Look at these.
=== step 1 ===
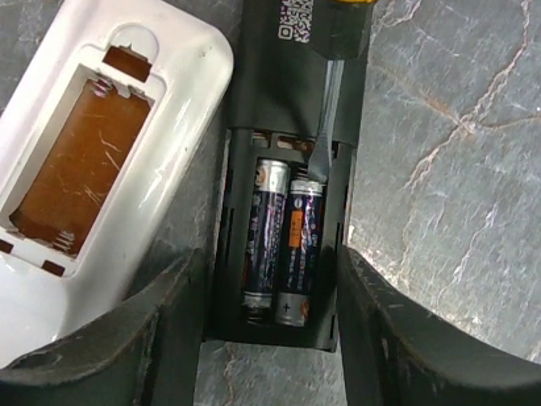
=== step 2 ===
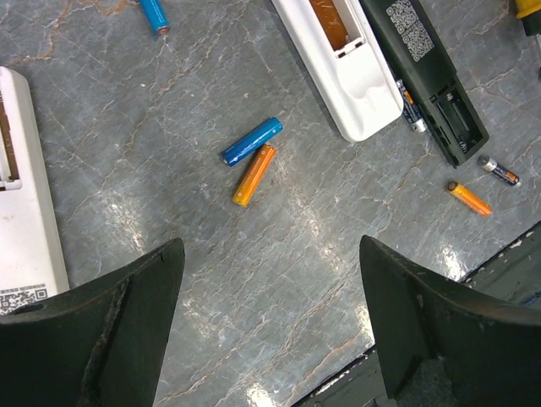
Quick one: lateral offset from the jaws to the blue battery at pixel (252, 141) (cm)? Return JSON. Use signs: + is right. {"right_cm": -1.2}
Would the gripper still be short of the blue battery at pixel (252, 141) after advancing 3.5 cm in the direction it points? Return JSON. {"answer": true}
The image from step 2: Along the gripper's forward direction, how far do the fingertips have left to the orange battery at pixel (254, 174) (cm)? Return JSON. {"answer_cm": 7.1}
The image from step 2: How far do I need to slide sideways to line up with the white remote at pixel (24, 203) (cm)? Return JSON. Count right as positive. {"right_cm": -12.9}
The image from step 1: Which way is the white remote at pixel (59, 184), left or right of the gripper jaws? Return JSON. {"answer": "left"}
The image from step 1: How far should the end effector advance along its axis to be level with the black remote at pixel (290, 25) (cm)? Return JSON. {"answer_cm": 5.2}
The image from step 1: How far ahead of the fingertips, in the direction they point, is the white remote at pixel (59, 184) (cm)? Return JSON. {"answer_cm": 1.1}
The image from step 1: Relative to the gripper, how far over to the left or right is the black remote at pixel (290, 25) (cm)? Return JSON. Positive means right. {"right_cm": 0.6}
